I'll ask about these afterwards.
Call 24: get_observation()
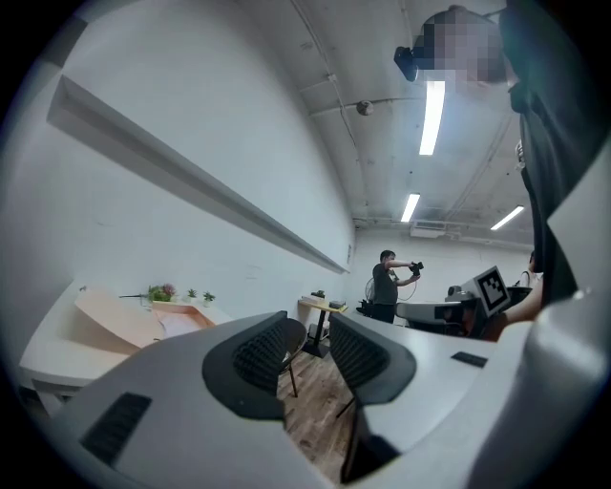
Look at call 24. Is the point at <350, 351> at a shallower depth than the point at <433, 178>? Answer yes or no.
yes

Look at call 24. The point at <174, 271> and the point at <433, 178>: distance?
about 4.13 metres

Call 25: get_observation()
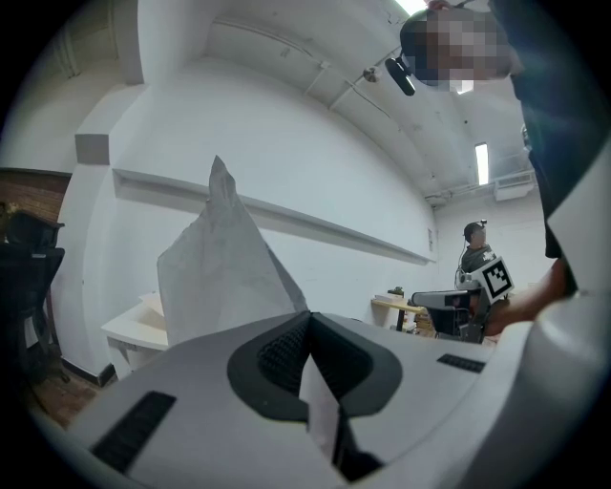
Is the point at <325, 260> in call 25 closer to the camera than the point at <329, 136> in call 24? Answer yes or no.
yes

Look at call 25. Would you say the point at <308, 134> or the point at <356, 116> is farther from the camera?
the point at <356, 116>

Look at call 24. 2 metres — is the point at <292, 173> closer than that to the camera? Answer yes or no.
yes

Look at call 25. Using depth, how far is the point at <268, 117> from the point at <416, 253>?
about 3.00 metres

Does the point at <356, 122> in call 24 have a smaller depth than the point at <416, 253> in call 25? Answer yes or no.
yes

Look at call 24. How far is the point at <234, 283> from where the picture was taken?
about 1.03 metres

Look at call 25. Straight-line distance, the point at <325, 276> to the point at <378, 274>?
about 0.90 metres

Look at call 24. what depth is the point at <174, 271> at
about 0.64 metres

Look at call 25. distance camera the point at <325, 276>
about 1.35 metres

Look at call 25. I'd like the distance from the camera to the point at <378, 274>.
about 1.80 metres

